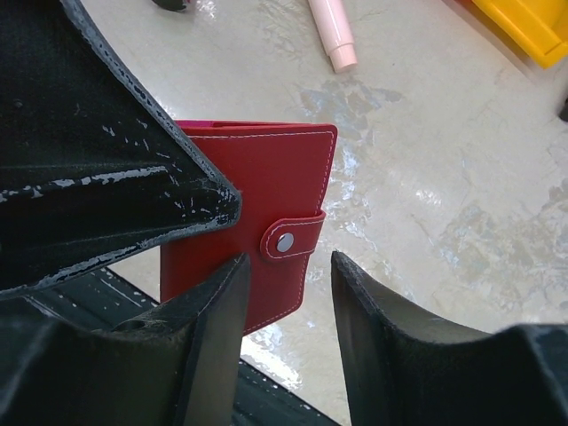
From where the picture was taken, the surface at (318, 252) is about 37.8 centimetres away.
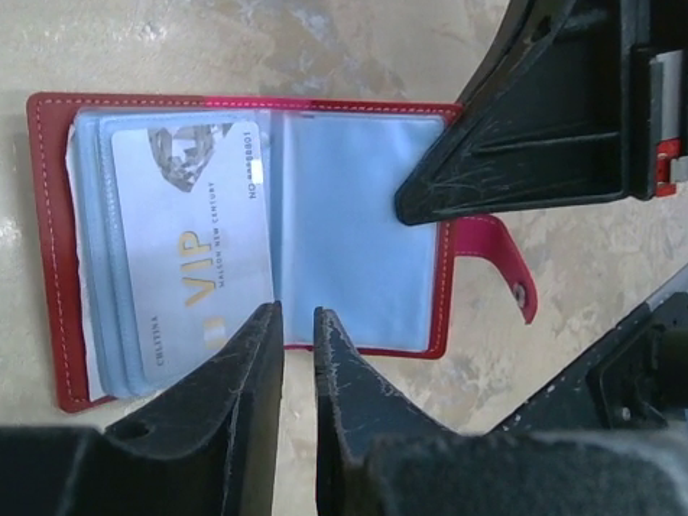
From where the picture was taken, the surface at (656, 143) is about 18.4 centimetres away.
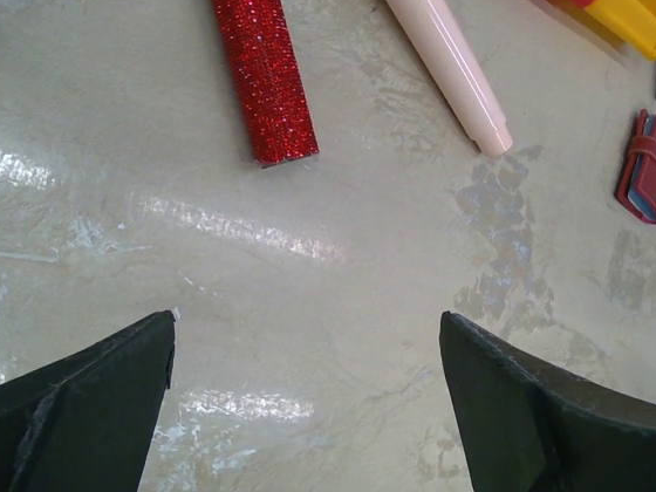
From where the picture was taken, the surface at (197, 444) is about 27.7 centimetres away.
